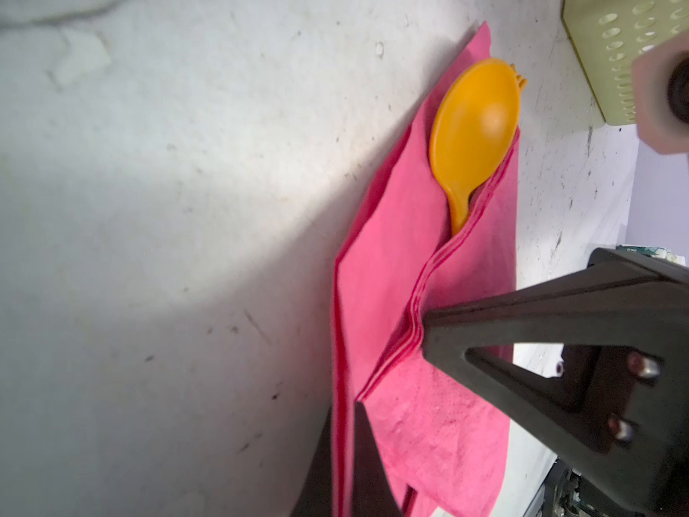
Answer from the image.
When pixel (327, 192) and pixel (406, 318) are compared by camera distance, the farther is pixel (406, 318).
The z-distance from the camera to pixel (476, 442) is 141 mm.
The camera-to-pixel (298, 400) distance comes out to 87 mm.
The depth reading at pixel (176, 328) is 64 mm.
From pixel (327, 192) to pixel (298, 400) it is 58 mm.
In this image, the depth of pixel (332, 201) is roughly 86 mm.
